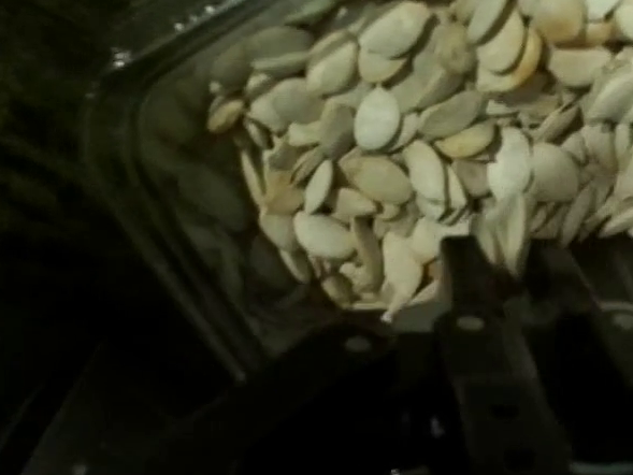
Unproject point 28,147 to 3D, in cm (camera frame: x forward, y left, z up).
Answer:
(26.1, 9.4, 2.9)

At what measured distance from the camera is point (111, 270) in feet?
0.917

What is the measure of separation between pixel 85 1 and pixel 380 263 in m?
0.118

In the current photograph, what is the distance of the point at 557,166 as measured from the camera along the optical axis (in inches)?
8.14

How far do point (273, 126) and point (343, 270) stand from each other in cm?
4.8

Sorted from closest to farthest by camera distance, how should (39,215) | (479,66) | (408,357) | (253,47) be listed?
(408,357)
(479,66)
(253,47)
(39,215)

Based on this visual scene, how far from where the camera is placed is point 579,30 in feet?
0.630

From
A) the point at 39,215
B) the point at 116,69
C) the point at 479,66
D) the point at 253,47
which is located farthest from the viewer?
the point at 39,215

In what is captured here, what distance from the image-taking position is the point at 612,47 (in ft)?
0.638

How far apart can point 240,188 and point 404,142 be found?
54 millimetres

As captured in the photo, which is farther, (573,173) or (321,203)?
(321,203)

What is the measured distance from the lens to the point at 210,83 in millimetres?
231

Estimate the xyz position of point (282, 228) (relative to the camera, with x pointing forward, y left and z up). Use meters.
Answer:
(0.235, 0.010, 0.003)

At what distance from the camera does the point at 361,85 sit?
0.215 meters

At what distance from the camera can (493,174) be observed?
0.696ft

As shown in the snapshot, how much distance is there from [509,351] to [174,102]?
0.149 meters

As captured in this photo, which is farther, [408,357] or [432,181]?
[432,181]

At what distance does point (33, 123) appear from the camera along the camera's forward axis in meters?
0.257

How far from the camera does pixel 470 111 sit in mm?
208

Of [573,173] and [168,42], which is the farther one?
[168,42]

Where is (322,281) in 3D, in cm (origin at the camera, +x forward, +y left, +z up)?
(24.2, -0.2, -1.3)

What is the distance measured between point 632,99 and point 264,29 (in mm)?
102

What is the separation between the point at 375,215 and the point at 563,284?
0.303 feet
